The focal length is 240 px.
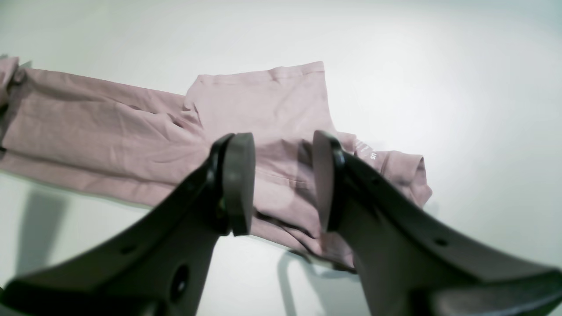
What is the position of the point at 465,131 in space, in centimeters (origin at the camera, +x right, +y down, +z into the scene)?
(23.0, -3.4, 30.0)

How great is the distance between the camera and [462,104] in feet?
1.008

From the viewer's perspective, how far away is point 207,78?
30.0 cm

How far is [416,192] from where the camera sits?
0.250 m

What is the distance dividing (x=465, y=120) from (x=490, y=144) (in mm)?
41

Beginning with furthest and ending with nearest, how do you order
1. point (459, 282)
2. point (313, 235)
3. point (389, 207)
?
1. point (313, 235)
2. point (389, 207)
3. point (459, 282)

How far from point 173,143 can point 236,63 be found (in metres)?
0.128

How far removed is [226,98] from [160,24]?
14.1 centimetres

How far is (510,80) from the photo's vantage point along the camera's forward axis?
317 mm

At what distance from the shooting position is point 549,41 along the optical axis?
33.3 centimetres

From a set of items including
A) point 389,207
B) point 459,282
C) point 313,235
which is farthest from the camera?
point 313,235

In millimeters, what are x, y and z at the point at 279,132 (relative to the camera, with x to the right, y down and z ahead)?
(-2, -29, 275)

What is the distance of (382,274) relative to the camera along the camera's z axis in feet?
0.224

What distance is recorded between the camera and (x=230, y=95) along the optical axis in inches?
11.68

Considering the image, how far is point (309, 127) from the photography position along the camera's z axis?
28.6 centimetres

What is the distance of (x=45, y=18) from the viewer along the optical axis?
31.4cm

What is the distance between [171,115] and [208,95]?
50 mm

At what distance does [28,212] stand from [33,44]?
0.215m

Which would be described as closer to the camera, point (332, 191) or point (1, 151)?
point (332, 191)

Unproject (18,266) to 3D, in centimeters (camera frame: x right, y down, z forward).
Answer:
(-28.2, 11.6, 25.1)

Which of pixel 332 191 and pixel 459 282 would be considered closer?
pixel 459 282

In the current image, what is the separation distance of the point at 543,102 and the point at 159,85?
49.8 cm
